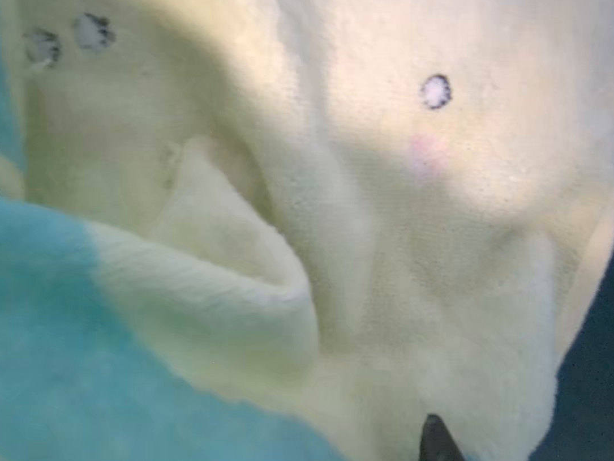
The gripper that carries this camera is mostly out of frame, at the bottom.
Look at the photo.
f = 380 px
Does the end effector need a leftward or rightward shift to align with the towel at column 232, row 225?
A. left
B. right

A. left

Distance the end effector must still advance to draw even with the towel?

3 cm

